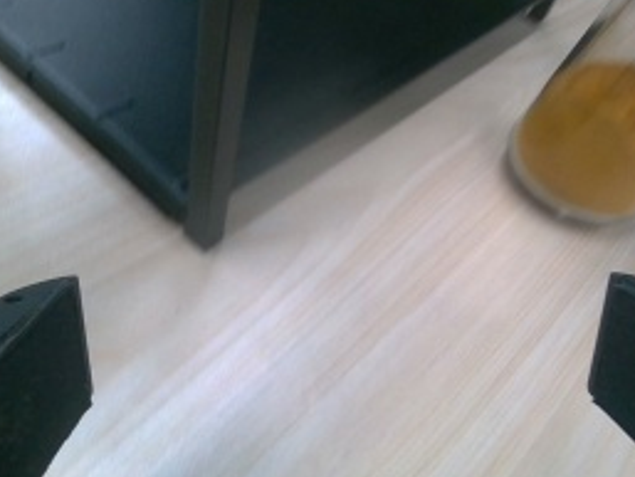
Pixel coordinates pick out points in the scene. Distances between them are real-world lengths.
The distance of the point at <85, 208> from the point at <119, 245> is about 2 centimeters.
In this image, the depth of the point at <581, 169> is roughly 20 centimeters.
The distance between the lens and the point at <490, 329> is 18 centimeters.
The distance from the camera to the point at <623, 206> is 20 centimeters.
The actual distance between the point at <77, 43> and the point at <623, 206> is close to 22 centimeters.
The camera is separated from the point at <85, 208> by 18 centimeters.
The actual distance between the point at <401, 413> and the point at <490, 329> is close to 5 centimeters.
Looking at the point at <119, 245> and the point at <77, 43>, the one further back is the point at <77, 43>.
